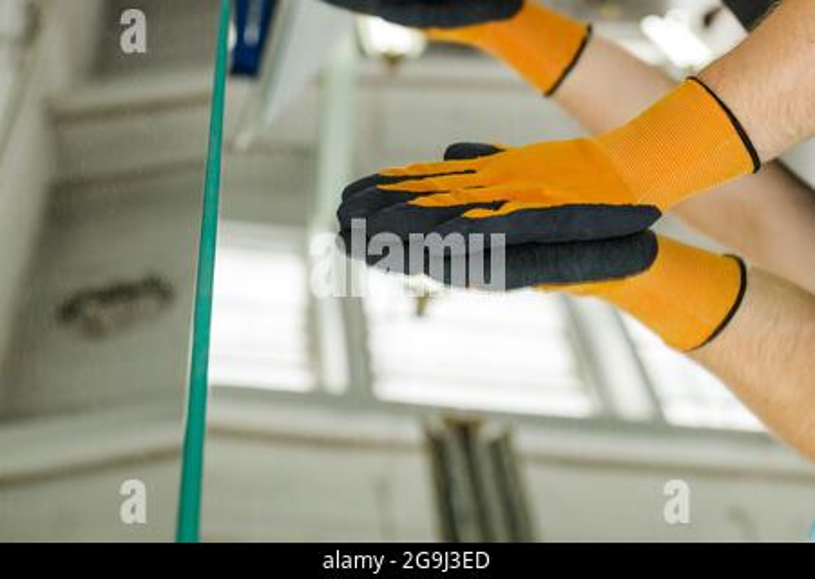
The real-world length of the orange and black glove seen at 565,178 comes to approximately 231 mm.
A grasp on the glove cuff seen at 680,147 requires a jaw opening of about 76 mm.
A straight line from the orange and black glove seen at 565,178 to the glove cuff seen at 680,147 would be 66 mm long.
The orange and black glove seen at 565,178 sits 795 mm from the camera.
